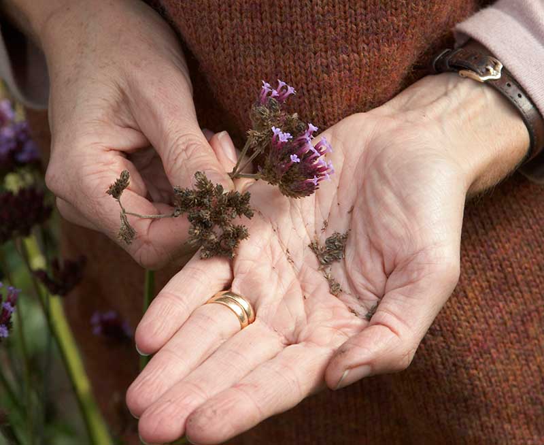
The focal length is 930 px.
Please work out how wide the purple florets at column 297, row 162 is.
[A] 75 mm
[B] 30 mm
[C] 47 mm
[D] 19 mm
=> [B]
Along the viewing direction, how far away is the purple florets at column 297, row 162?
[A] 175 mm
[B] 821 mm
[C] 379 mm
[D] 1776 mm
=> [C]
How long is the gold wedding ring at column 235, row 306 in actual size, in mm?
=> 18 mm
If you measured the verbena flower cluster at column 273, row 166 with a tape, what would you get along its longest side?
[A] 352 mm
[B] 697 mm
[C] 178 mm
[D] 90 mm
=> [D]
